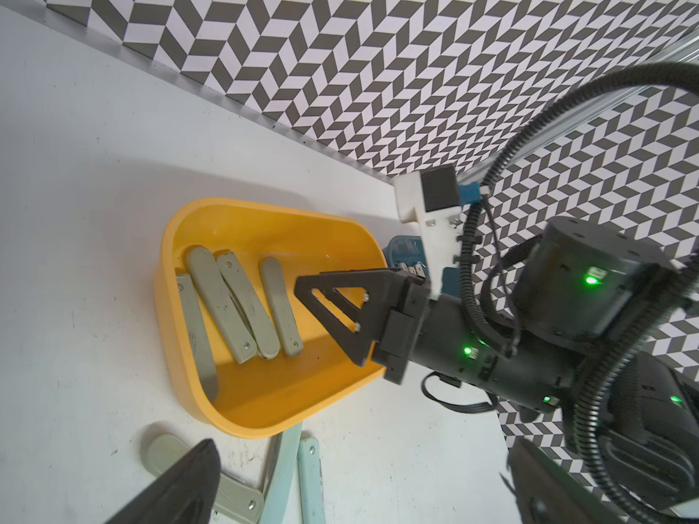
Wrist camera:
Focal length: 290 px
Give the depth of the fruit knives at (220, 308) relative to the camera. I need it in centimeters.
approximately 25.6 centimeters
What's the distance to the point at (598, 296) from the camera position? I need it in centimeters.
approximately 16.5 centimeters
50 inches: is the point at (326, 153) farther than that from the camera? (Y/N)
N
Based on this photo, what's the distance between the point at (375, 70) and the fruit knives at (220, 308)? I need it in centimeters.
approximately 35.3 centimeters
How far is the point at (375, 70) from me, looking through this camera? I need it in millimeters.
approximately 410 millimeters
